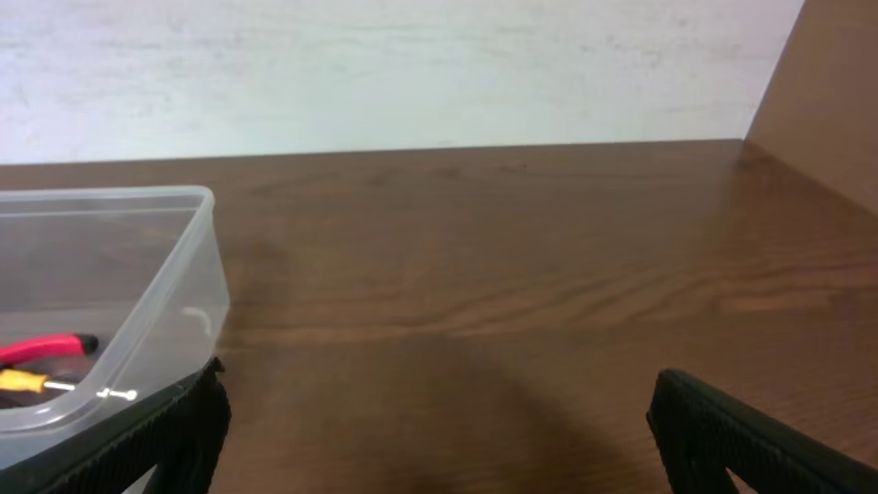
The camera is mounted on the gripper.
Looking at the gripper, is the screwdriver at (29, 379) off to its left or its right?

left

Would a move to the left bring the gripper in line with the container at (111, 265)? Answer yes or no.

yes

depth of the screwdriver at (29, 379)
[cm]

26.7 centimeters

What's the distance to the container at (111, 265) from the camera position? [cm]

33.3 centimeters

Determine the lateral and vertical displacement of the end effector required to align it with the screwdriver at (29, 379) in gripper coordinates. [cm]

left by 24.6 centimeters, down by 11.4 centimeters

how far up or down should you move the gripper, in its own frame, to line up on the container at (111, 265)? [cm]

down by 8.1 centimeters

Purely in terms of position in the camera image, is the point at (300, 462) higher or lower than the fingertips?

lower

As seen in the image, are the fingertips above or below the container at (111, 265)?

below

